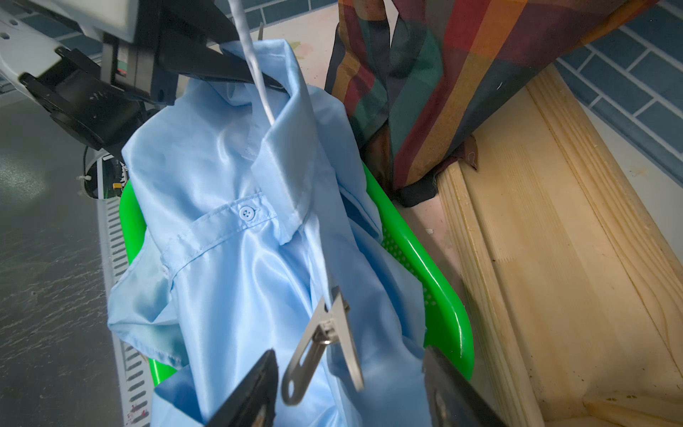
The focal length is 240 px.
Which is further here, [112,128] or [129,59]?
[112,128]

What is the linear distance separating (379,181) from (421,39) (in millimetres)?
162

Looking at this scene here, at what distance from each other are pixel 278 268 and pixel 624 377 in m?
0.421

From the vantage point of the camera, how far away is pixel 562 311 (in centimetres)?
31.3

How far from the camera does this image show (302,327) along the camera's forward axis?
0.564ft

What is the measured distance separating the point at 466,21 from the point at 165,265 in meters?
0.356

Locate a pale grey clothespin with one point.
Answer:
(325, 333)

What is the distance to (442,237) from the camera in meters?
0.354

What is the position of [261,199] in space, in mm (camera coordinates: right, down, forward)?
(-71, -17, 204)

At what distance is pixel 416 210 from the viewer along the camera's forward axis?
37.1 cm

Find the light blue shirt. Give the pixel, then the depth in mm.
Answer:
(229,259), 189 mm

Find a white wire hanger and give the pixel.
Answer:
(255, 67)

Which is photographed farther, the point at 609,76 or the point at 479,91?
the point at 609,76

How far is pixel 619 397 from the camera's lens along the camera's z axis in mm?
262

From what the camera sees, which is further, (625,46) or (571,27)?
(625,46)

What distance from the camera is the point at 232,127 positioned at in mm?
239

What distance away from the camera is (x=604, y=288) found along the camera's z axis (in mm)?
324

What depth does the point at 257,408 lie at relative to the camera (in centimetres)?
7.6

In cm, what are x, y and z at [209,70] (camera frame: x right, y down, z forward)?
(-9.2, -9.5, 16.3)

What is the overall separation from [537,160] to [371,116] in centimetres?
29.8

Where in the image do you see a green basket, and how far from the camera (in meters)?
(443, 296), 0.231 meters
